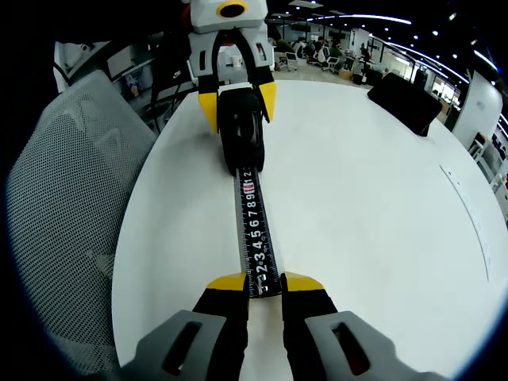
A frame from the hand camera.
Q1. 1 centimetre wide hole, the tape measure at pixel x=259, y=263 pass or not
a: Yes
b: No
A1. b: No

